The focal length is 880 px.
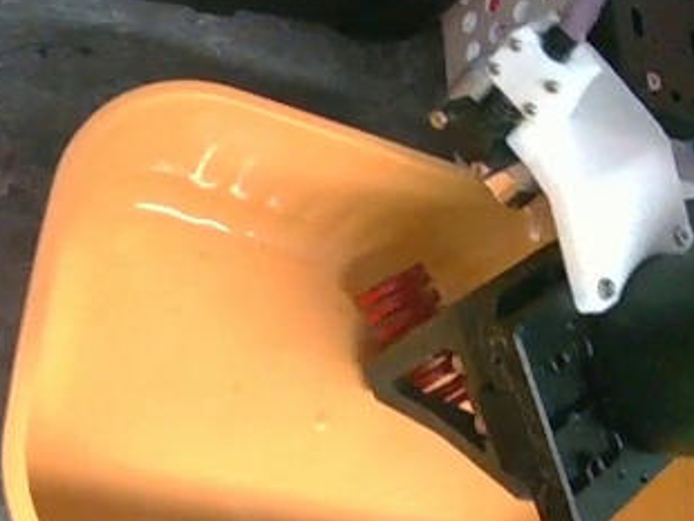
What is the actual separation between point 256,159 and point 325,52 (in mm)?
102

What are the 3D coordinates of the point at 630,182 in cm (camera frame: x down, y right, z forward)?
(-2.0, 7.4, 24.3)

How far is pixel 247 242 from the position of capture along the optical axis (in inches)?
13.20

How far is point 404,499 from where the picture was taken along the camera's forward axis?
1.087 ft

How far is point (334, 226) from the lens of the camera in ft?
1.117

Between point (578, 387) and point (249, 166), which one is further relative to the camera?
point (249, 166)

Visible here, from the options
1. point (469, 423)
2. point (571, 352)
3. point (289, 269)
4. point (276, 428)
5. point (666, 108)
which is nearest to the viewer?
point (571, 352)

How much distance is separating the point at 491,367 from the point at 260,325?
10.6 cm

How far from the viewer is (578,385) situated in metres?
0.243

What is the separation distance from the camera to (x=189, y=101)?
0.270 metres

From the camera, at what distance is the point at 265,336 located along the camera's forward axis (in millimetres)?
325

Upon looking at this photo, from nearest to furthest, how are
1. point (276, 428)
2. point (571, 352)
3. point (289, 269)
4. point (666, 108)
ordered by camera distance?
point (571, 352) < point (276, 428) < point (289, 269) < point (666, 108)

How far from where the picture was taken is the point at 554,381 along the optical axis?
0.240 meters

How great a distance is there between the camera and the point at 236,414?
30.8 centimetres

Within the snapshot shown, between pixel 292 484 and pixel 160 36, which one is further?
pixel 160 36

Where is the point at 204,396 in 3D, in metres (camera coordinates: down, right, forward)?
(0.048, -0.051, 0.305)

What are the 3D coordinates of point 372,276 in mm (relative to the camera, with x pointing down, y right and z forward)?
(7, 10, 355)

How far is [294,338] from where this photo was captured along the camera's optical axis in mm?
331

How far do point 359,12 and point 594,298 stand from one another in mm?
188

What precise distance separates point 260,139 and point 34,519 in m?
0.144

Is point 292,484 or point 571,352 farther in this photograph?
point 292,484

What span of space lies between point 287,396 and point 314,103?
0.129m

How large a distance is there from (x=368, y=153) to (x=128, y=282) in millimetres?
95
